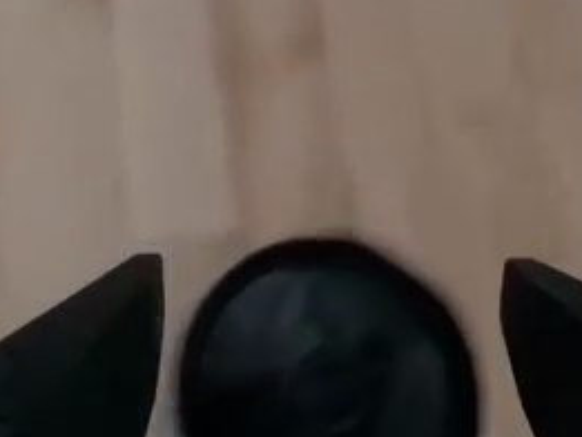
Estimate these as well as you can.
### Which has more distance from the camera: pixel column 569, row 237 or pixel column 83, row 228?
pixel column 569, row 237

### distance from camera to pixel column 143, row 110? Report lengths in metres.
0.297

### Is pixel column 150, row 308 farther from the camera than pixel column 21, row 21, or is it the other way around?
pixel column 21, row 21

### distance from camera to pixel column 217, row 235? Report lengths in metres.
0.290

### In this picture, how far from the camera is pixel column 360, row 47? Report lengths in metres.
0.328

